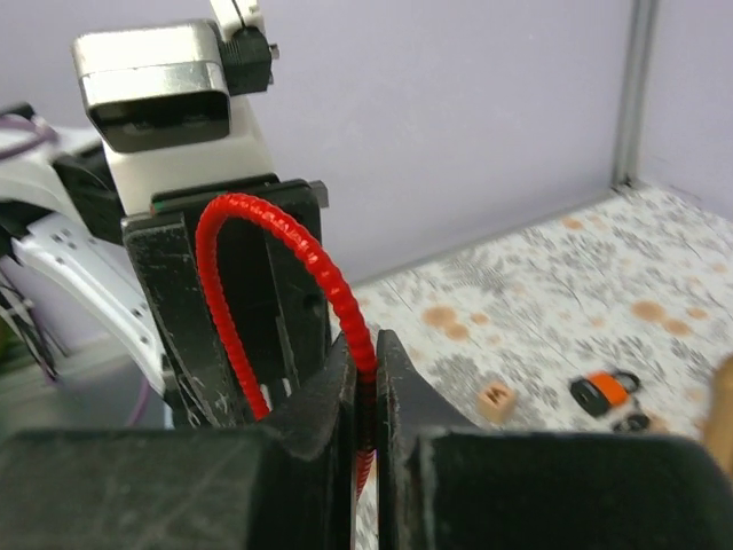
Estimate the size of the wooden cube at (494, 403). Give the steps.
True size ≈ 3.9 cm
Endpoints: (486, 417), (505, 386)
Size in the image = √((505 − 486)² + (417 − 386)²) = 36 px
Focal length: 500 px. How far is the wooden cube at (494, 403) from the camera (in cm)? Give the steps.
Depth = focal length × true size / size in the image = 500 × 3.9 / 36 = 54.2 cm
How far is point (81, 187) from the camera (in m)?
0.294
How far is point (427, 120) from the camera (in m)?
0.759
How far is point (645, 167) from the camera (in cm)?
88.7
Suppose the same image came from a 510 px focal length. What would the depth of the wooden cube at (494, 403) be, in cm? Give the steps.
Depth = focal length × true size / size in the image = 510 × 3.9 / 36 = 55.2 cm
